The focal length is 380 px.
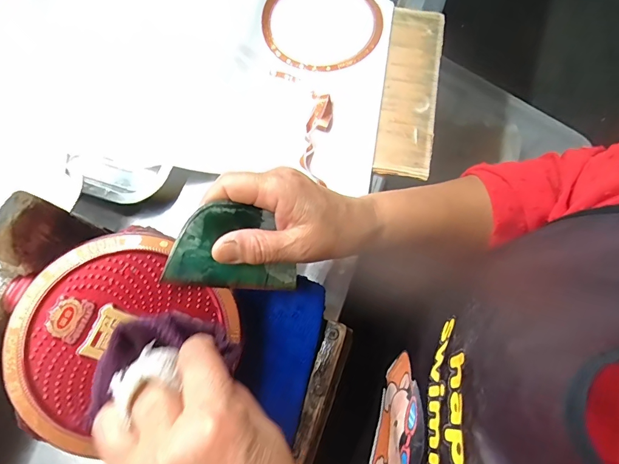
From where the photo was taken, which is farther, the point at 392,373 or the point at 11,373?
the point at 392,373

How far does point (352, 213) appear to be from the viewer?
268 millimetres

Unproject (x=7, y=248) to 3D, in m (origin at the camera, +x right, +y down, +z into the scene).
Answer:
(-0.190, 0.010, 0.239)

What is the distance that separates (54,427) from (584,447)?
0.826 feet

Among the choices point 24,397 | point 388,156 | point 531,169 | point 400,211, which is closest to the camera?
point 24,397

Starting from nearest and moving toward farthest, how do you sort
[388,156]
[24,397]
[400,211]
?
[24,397] → [400,211] → [388,156]

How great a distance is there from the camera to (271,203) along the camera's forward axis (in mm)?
252

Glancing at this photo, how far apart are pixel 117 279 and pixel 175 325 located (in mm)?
47

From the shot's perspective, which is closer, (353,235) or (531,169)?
(353,235)

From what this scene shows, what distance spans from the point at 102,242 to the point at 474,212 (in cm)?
27.2

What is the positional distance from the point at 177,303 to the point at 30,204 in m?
0.113

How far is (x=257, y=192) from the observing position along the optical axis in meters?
0.250

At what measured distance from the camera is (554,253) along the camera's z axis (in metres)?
0.221

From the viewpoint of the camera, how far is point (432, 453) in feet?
0.720

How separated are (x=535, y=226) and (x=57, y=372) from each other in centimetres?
34.8

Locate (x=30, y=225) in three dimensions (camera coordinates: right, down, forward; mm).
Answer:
(-180, -5, 245)

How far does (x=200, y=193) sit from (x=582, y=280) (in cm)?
35.1

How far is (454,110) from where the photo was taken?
1049 mm

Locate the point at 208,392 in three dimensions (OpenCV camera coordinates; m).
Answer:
(-0.047, 0.074, 0.177)

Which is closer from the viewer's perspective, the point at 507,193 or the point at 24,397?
the point at 24,397

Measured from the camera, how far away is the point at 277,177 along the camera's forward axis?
25.2 cm

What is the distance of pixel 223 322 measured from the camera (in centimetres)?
25.3

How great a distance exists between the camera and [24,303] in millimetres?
222
